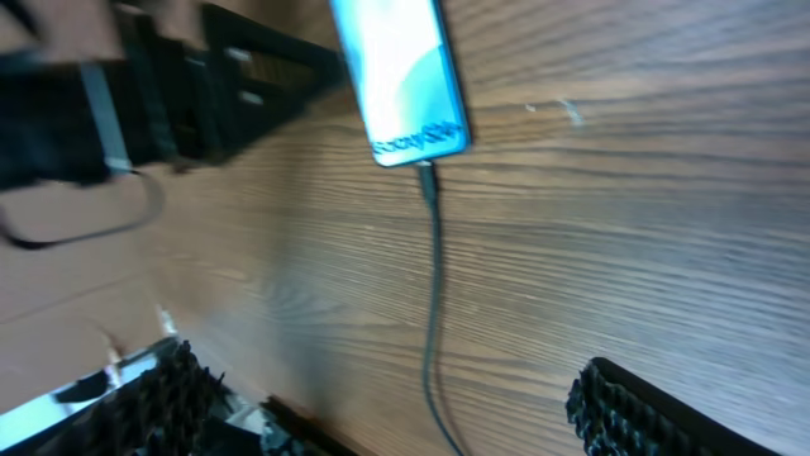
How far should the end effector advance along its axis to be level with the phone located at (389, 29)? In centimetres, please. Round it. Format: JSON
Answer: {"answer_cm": 18}
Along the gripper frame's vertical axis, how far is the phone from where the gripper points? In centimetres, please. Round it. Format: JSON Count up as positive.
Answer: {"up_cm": 8}
